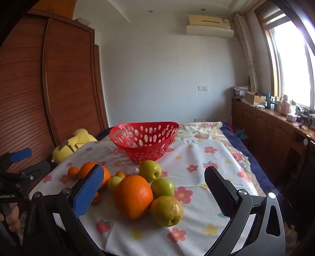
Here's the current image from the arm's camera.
Prompt: checking depth order, the point at (233,62) or the point at (126,220) nearer the camera?
Response: the point at (126,220)

Prompt: Tell me: the green-yellow pear-like fruit at (166,211) or the point at (132,121), which is nearer the camera?
Response: the green-yellow pear-like fruit at (166,211)

Prompt: For this image, determine the depth of the point at (128,96). (Unit: meters)
Response: roughly 2.24 meters

Prompt: Give the depth of the point at (164,141) relative to the camera. (Unit: meters)
Response: roughly 0.33 meters

Prompt: Compute the depth of the point at (177,40) in camera coordinates. (Unit: meters)
Response: roughly 1.69 meters

Prompt: Less than 0.88 meters between the lens and the point at (145,42)? (yes/no)
Response: no

